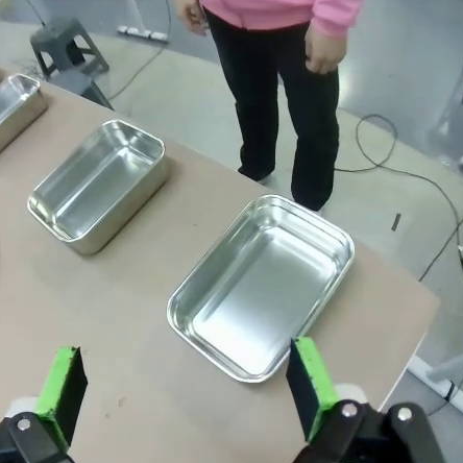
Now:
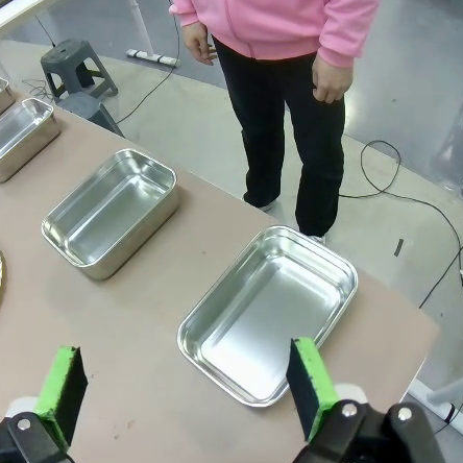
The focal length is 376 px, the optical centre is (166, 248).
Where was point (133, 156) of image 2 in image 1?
[121, 128]
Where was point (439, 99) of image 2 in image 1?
[435, 74]
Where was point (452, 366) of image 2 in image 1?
[450, 342]
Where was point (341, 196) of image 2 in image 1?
[337, 170]
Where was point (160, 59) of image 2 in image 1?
[151, 35]
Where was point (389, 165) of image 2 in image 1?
[385, 139]
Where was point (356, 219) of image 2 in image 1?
[352, 193]
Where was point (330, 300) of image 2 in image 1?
[325, 272]
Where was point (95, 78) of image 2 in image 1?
[85, 56]
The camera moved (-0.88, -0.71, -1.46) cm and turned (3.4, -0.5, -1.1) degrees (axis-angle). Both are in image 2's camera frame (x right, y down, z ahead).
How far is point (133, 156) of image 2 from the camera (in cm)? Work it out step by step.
Match in image 1: (121, 128)
Lens distortion: too large to triangulate
Depth by eye ≈ 55.0 cm
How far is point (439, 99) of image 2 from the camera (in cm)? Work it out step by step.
Match in image 1: (435, 74)
Lens distortion: too large to triangulate
Depth by eye ≈ 159.8 cm
